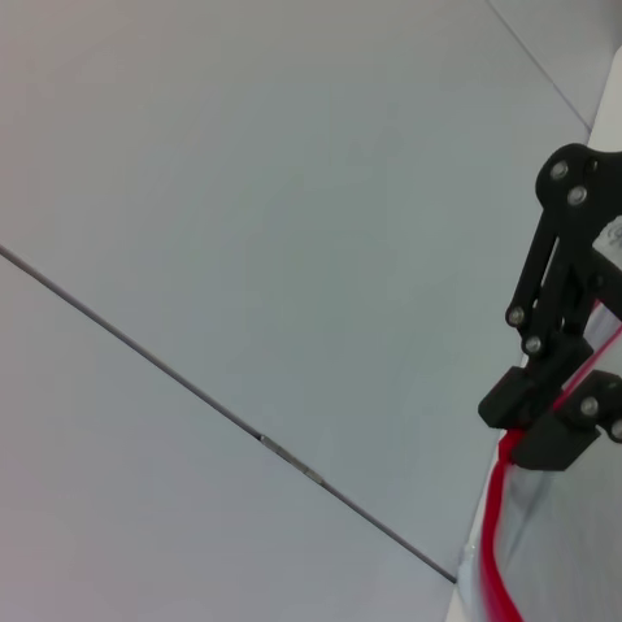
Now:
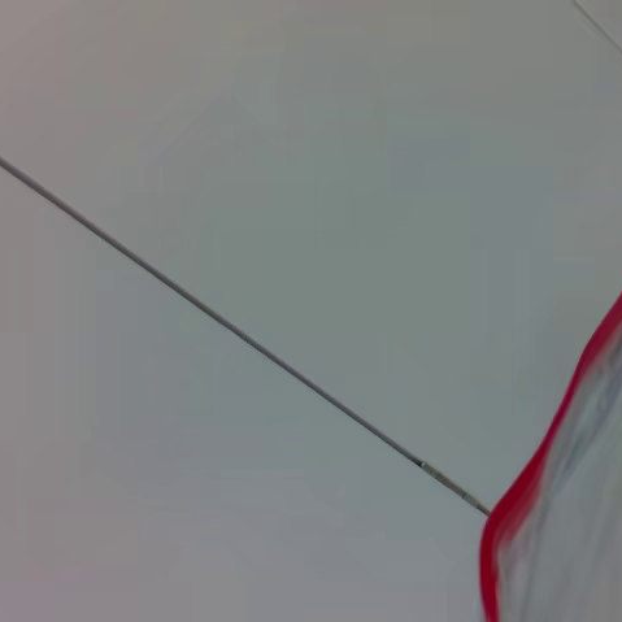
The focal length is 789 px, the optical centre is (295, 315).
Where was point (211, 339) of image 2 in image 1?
[7, 292]
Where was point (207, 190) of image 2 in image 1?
[7, 113]
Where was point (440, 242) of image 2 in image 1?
[289, 195]
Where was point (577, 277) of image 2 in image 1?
[433, 242]
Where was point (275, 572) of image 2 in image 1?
[80, 563]
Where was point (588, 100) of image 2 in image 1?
[452, 55]
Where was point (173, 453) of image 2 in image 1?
out of view
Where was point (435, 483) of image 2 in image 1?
[273, 460]
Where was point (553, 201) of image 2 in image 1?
[412, 160]
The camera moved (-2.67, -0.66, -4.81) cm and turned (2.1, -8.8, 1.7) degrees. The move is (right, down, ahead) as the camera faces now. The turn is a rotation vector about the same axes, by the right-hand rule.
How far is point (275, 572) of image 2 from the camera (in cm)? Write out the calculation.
Same point in image 1: (80, 563)
Lens distortion: small
Corrected for the turn = (80, 563) rotated by (-2.1, 8.8, -1.7) degrees = (212, 592)
Parallax in x = 212 − 275 = -63 px
Pixels from centre = 212 − 295 = -83 px
Depth = (focal length × move right − pixels from centre × move ahead) / parallax = (789 × (-2.67) − (-83) × (-4.81)) / (-63) = (-2106.63 − 399.23) / (-63) = -2505.86 / (-63) = 39.8 cm
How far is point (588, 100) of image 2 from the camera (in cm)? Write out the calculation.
Same point in image 1: (452, 55)
Lens distortion: small
Corrected for the turn = (452, 55) rotated by (-2.1, 8.8, -1.7) degrees = (573, 70)
Parallax in y = 70 − 100 = -30 px
Pixels from centre = 70 − 315 = -245 px
Depth = (focal length × move down − pixels from centre × move ahead) / parallax = (789 × (-0.66) − (-245) × (-4.81)) / (-30) = (-520.74 − 1178.45) / (-30) = -1699.19 / (-30) = 56.6 cm
